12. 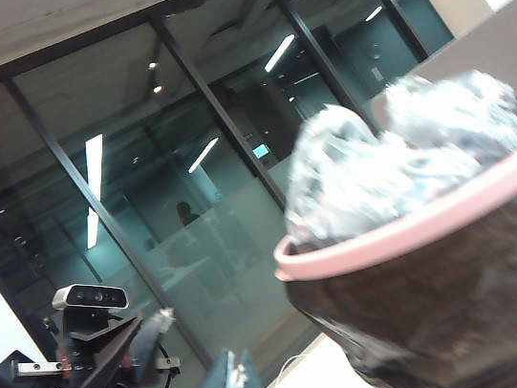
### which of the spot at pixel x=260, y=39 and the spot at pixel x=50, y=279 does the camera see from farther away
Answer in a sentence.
It would be the spot at pixel x=260, y=39.

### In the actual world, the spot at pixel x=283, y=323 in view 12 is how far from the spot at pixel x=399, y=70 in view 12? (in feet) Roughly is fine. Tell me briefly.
Roughly 8 feet.

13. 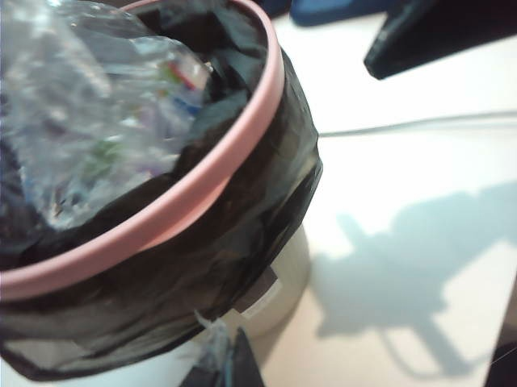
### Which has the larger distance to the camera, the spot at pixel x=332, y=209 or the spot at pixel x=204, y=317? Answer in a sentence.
The spot at pixel x=332, y=209 sits farther back.

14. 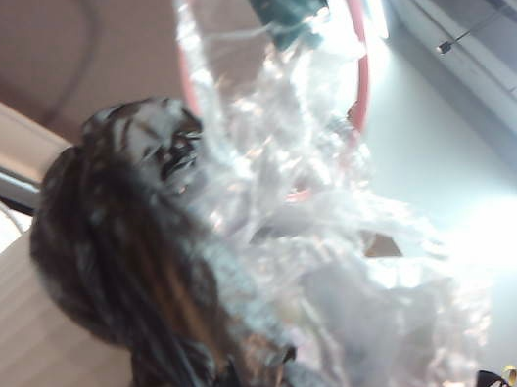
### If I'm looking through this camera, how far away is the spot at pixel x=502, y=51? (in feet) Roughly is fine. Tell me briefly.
Maybe 13 feet.

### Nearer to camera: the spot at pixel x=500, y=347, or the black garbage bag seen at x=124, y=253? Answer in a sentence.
The black garbage bag seen at x=124, y=253 is nearer.

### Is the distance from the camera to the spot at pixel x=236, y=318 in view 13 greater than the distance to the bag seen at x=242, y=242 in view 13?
Yes.

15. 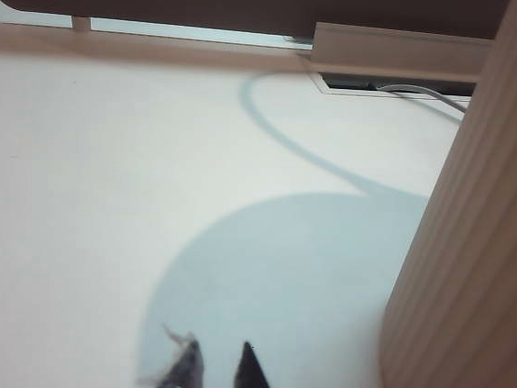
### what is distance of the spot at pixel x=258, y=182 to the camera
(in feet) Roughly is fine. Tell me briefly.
1 foot or so.

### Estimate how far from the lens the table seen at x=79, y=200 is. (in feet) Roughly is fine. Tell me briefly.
1 foot from the camera.

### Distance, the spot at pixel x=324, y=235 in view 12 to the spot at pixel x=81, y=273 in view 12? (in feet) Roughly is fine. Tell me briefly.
Roughly 10 feet in a straight line.

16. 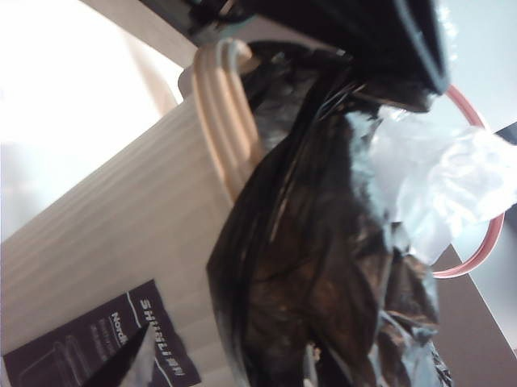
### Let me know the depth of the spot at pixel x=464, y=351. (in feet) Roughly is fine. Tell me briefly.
Roughly 2 feet from the viewpoint.

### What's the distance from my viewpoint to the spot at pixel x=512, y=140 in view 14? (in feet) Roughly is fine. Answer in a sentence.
It's about 15 feet away.

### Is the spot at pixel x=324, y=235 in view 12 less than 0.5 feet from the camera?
No.

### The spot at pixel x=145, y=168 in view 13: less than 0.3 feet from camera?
No.

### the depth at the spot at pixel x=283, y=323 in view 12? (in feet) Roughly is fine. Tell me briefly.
Looks like 10 feet.

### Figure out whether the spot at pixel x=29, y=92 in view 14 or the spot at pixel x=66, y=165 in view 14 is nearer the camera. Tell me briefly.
the spot at pixel x=66, y=165 in view 14

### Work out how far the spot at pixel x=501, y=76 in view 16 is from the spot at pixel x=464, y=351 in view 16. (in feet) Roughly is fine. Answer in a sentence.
It comes to 5 feet.

